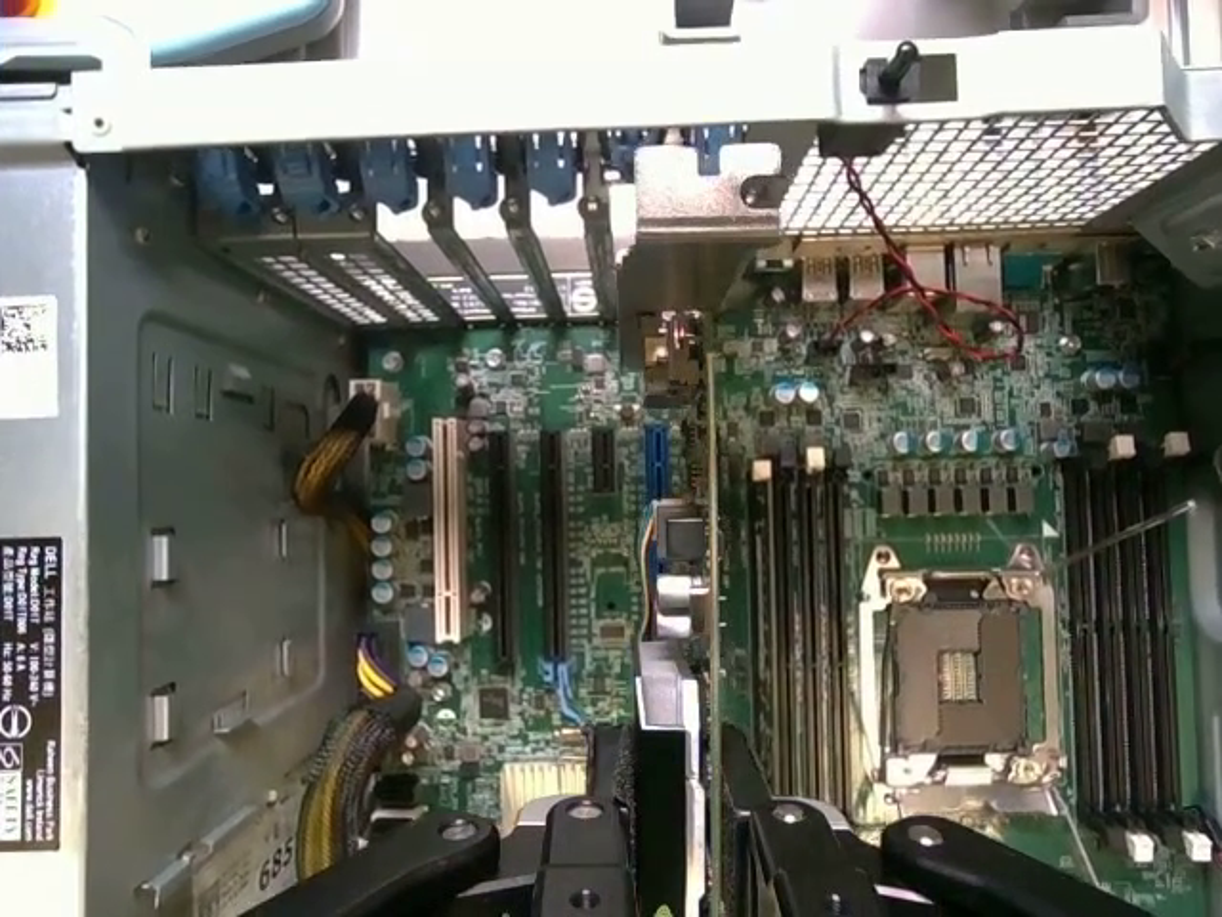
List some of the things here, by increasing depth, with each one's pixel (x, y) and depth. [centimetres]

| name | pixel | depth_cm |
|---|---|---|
| blue plastic slot clip | [552, 159] | 18.0 |
| blue plastic slot clip | [226, 182] | 18.3 |
| blue plastic slot clip | [304, 180] | 18.3 |
| black yellow cable bundle | [335, 816] | 21.7 |
| black yellow cable bundle | [316, 491] | 23.9 |
| red wire | [923, 295] | 25.2 |
| black yellow cable bundle | [375, 679] | 26.3 |
| green motherboard | [841, 447] | 28.0 |
| black RAM slot | [1138, 705] | 28.5 |
| metal expansion slot cover | [453, 623] | 28.8 |
| black RAM slot | [1156, 545] | 28.8 |
| black RAM slot | [1110, 598] | 28.9 |
| black RAM slot | [1077, 497] | 29.1 |
| black RAM slot | [787, 721] | 29.1 |
| black RAM slot | [552, 484] | 29.5 |
| black RAM slot | [762, 618] | 29.5 |
| black RAM slot | [503, 495] | 29.8 |

